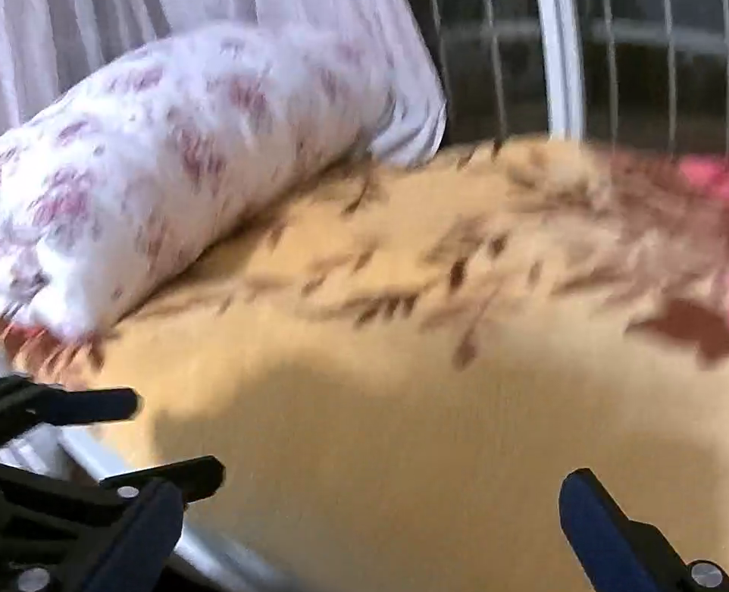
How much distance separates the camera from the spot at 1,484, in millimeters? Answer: Around 110 mm.
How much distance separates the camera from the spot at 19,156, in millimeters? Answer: Around 430 mm.
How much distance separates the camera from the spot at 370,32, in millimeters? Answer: Around 733 mm.
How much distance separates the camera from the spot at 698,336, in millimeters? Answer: Around 300 mm.
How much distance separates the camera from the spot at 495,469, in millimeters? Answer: Around 211 mm.
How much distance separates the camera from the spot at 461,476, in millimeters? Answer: Around 212 mm.
